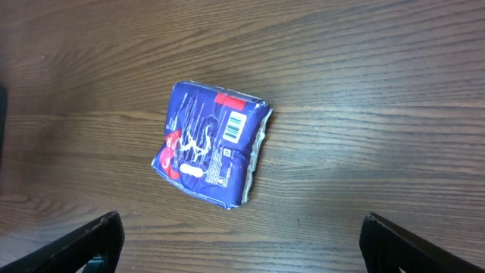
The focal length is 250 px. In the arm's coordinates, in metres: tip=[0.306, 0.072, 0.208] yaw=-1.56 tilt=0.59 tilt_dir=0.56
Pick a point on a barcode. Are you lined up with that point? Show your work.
Barcode: pixel (236, 121)
Spot straight below the gripper: (301, 175)
Offset right in the image ≈ -0.064 m
Offset up in the image ≈ 0.063 m
Image right, in the arm's axes = (cos(yaw), sin(yaw)) = (cos(-1.56), sin(-1.56)) = (0.011, -1.000)
Image up, in the arm's axes = (-sin(yaw), cos(yaw)) = (1.000, 0.011)
Move = offset right · image right + offset up · image up = -0.064 · (0.011, -1.000) + 0.063 · (1.000, 0.011) = (0.062, 0.065) m
New position = tip + move = (0.306, 0.072) + (0.062, 0.065) = (0.368, 0.137) m
Length of the move = √(0.062² + 0.065²) = 0.090 m
Lined up (within 0.02 m)? 0.090 ≥ 0.02, so no
